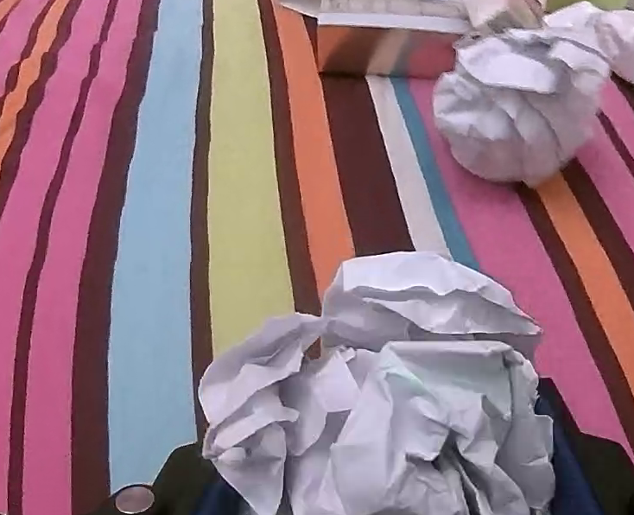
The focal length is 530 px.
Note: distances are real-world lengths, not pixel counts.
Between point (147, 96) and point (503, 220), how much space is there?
0.621ft

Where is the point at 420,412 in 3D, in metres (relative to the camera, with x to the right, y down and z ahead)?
(0.016, 0.025, 0.083)

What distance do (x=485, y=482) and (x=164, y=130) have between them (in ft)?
0.709

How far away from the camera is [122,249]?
0.203m

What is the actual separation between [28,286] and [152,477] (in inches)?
3.84

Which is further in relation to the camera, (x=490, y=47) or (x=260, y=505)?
(x=490, y=47)

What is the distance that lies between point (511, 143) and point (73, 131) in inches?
8.29

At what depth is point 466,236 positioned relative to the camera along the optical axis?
0.198 meters

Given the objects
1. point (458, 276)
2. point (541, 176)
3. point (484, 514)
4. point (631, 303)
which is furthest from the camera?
point (541, 176)

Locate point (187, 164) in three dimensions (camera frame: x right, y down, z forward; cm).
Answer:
(-5.8, -4.1, 22.9)

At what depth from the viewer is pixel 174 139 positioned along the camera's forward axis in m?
0.240

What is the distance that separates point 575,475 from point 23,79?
0.347m

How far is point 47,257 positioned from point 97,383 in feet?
0.214

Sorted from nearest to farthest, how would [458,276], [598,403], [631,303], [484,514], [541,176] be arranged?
[484,514] → [458,276] → [598,403] → [631,303] → [541,176]

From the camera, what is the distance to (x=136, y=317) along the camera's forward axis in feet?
0.604

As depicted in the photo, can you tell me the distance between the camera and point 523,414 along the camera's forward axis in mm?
87

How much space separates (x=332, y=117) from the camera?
24.2cm

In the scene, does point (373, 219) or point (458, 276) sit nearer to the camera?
point (458, 276)

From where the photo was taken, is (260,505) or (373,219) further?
(373,219)

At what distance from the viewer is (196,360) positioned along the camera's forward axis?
0.173 m

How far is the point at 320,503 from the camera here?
78 millimetres

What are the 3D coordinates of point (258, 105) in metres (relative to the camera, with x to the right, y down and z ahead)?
(-0.030, -0.073, 0.251)

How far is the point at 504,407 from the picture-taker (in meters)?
0.087
